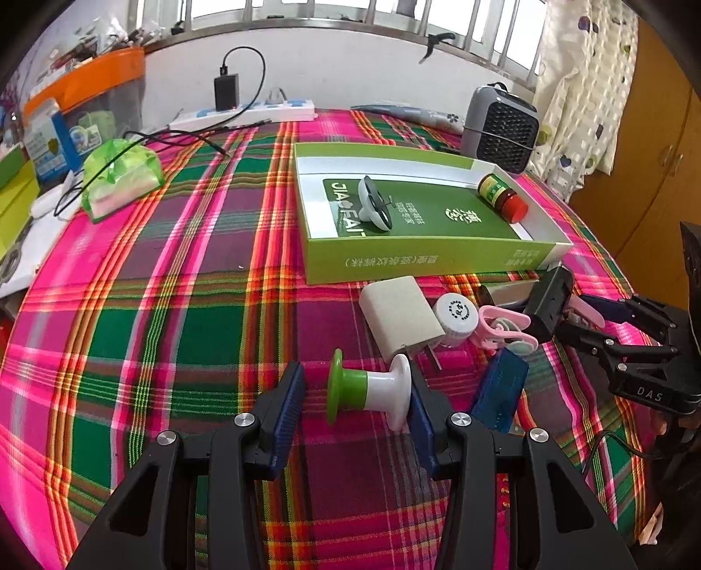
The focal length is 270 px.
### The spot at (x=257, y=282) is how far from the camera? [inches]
6.2

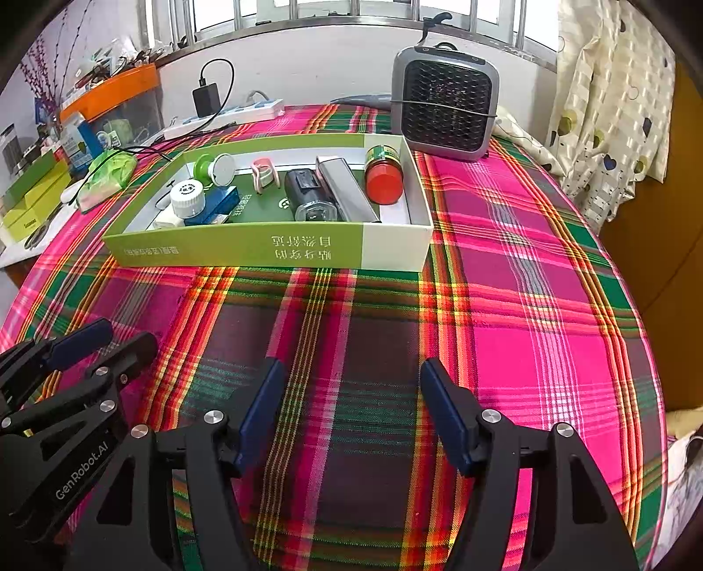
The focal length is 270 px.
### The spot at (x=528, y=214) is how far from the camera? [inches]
8.2

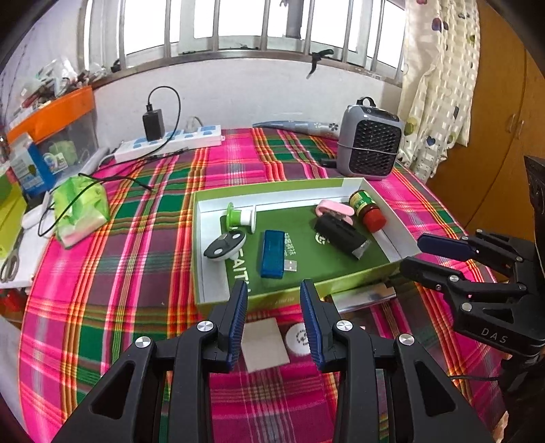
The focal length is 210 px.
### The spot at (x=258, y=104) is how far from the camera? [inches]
21.8

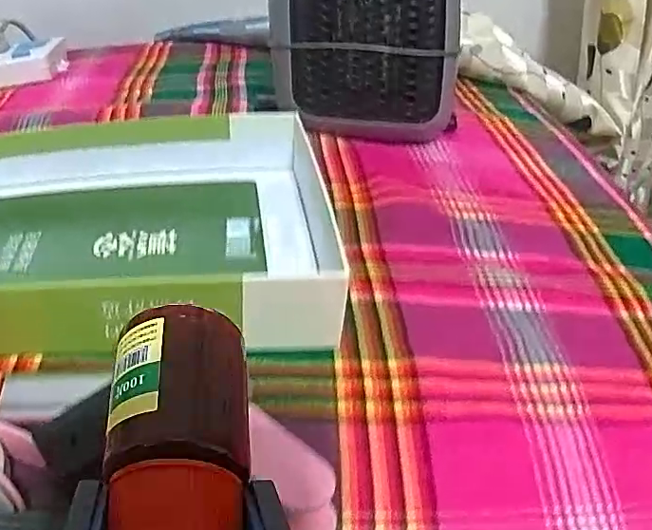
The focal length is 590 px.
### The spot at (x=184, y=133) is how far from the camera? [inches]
12.1

